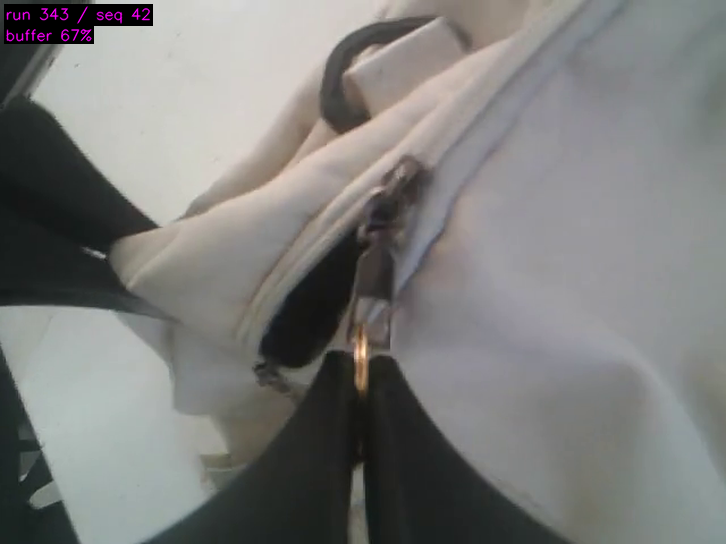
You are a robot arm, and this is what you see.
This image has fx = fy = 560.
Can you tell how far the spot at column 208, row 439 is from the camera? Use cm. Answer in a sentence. It's roughly 36.6 centimeters from the lens.
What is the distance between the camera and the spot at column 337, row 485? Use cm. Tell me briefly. Approximately 7.1 centimeters.
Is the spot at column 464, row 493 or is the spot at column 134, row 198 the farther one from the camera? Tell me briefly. the spot at column 134, row 198
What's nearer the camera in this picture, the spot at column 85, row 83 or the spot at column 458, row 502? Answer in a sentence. The spot at column 458, row 502 is nearer.
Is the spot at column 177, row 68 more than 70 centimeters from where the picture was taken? no
